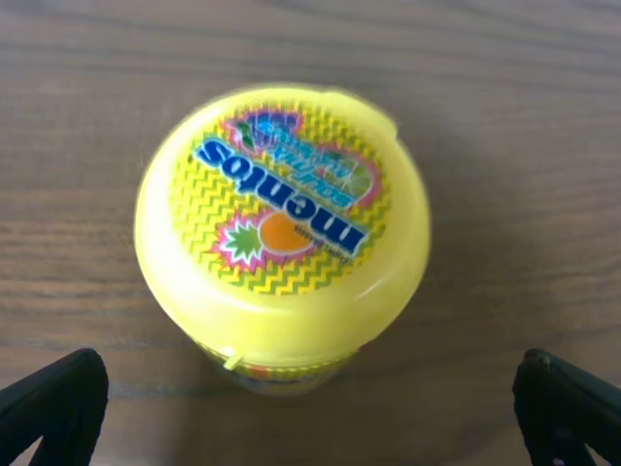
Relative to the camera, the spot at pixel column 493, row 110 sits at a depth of 8.4 inches.
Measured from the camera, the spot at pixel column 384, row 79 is 8.5 inches away.
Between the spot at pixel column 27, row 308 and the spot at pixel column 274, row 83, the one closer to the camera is the spot at pixel column 27, row 308.
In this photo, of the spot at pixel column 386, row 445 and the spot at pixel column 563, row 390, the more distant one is the spot at pixel column 386, row 445.
